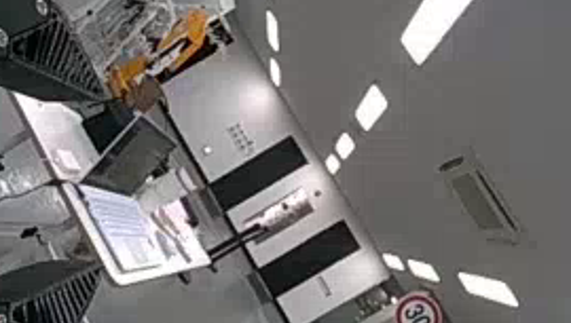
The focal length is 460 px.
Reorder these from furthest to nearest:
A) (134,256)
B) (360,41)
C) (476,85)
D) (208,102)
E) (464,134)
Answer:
(208,102) → (360,41) → (464,134) → (476,85) → (134,256)

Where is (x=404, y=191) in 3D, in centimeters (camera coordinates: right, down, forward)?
(156.0, 39.6, 615.4)

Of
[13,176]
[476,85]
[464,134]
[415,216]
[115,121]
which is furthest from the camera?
[415,216]

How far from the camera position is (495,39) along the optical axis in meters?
2.913

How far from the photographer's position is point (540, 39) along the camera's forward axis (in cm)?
257.8

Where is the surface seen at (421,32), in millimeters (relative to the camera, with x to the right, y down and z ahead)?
(985, -936, 3441)

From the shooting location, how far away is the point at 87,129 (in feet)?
4.663

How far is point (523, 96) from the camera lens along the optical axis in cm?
296.4

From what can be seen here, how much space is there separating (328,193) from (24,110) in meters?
8.856

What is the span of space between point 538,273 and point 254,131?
20.052ft

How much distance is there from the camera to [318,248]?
983.6 cm

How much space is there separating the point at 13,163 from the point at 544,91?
10.066ft

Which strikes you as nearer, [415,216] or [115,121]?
[115,121]

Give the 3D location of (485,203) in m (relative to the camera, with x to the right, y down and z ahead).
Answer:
(1.740, 0.375, 4.121)

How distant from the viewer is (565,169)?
2969mm

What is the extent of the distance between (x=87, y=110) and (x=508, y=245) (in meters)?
4.176

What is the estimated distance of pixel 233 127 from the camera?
9175mm

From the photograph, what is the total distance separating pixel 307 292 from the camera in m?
9.858

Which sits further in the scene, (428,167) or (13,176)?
(428,167)

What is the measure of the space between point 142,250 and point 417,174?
181.96 inches

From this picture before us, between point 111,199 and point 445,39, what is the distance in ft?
9.542

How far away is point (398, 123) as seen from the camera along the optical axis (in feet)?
16.713

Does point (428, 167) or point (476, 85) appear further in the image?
point (428, 167)
